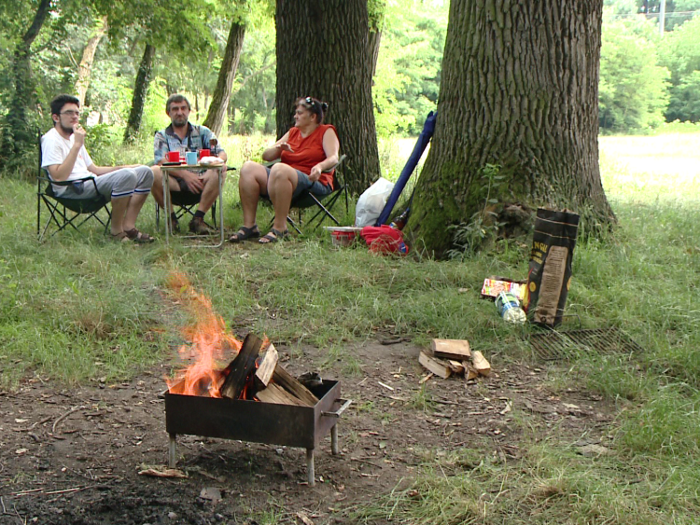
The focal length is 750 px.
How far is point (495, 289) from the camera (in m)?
4.47
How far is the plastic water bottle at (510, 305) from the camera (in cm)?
417.2
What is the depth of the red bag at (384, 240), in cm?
558.2
